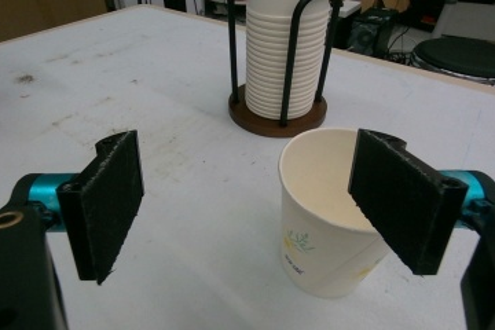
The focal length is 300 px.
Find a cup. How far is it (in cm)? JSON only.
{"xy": [334, 248], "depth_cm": 13.6}
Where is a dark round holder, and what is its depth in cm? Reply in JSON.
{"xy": [261, 127], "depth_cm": 29.5}
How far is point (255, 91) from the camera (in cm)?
29.6
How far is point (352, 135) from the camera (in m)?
0.17
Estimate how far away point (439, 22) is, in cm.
145.1
